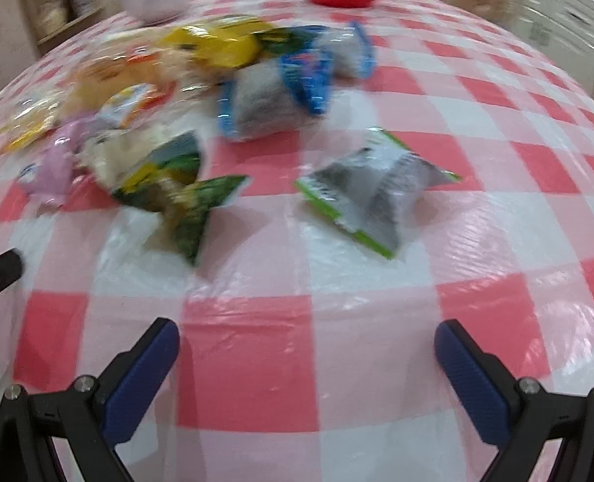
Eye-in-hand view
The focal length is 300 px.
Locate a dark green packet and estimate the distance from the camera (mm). 185,204, 134mm
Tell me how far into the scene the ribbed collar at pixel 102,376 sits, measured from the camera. Not in view
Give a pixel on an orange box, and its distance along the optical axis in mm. Can't see any orange box
